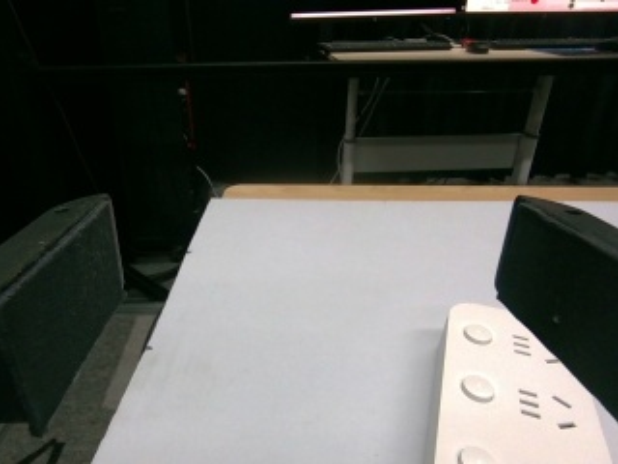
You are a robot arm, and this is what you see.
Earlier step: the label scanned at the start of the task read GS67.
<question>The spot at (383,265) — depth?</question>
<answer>37.8 cm.</answer>
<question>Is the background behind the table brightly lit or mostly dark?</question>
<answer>Mostly dark</answer>
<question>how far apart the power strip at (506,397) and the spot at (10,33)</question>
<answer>132.6 cm.</answer>
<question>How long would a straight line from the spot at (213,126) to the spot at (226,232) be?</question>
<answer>169.7 cm.</answer>
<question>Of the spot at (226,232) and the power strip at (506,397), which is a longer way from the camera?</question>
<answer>The spot at (226,232).</answer>
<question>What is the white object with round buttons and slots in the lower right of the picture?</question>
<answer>A power strip</answer>
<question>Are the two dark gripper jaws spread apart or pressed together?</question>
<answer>Spread apart</answer>
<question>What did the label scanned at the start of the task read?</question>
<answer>GS67</answer>
